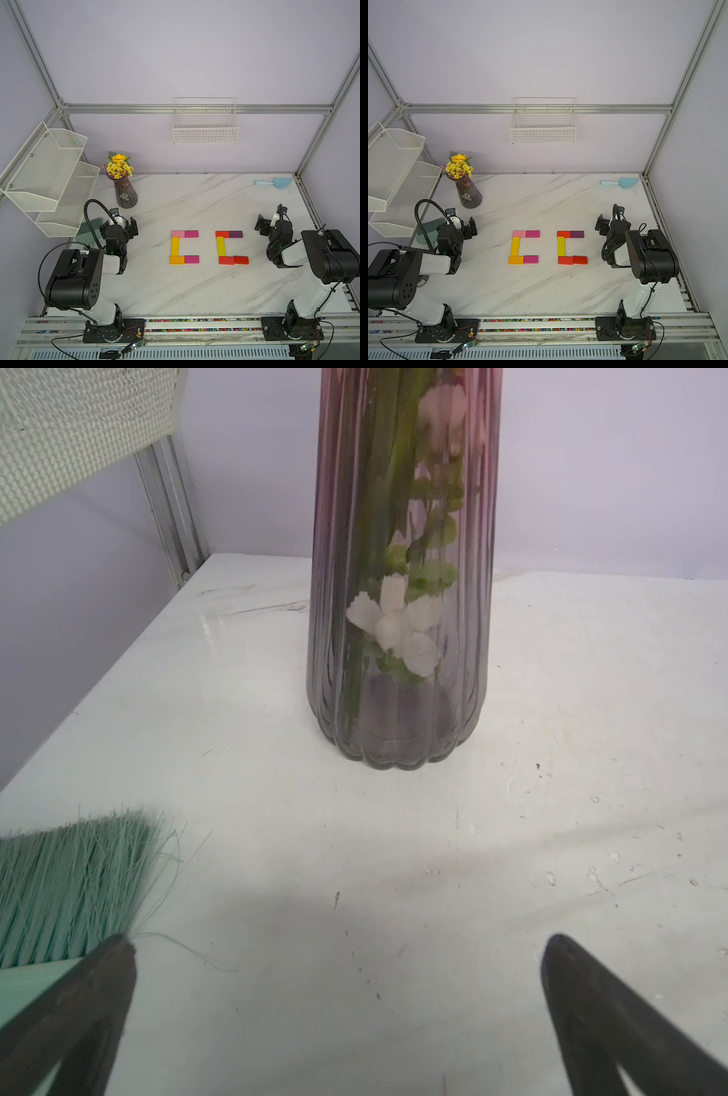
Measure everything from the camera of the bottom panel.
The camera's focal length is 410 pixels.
Determine if the end effector, advanced 60 mm along its pointing direction, would still be short of the green brush at (11, 892). Yes or no?
yes
